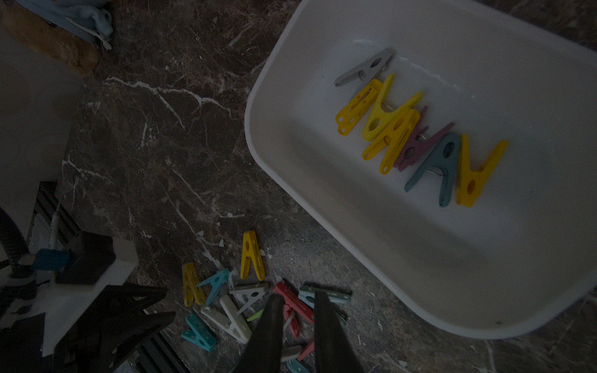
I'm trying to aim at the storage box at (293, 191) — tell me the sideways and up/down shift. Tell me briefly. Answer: Needs 0.5cm to the left and 0.8cm up to point at the storage box at (293, 191).
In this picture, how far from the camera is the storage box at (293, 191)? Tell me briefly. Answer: Its depth is about 16.9cm.
